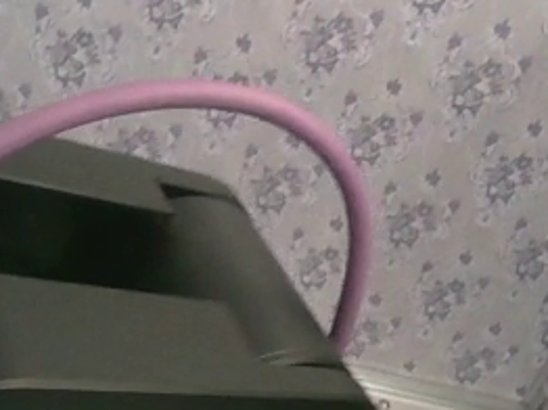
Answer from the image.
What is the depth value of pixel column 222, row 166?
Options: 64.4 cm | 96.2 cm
64.4 cm
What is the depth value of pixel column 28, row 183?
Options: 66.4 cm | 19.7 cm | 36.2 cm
19.7 cm
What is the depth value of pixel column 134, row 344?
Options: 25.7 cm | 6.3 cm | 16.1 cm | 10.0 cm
16.1 cm
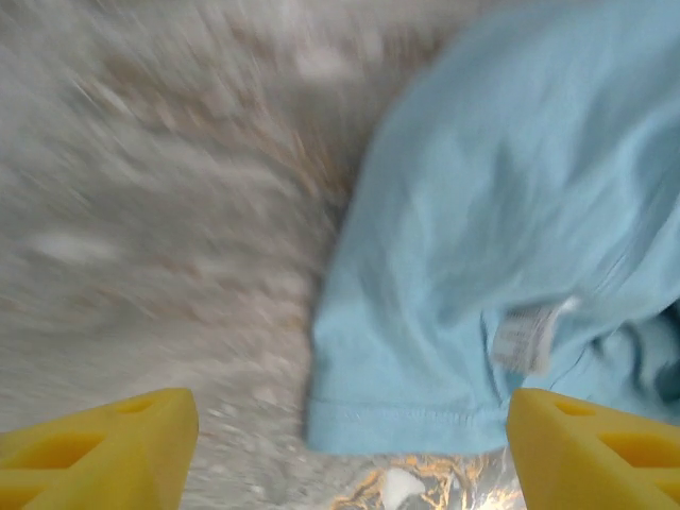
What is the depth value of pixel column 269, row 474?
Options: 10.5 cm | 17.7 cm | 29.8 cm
17.7 cm
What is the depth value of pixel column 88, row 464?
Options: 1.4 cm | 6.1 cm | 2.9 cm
6.1 cm
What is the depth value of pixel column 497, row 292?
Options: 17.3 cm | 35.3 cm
17.3 cm
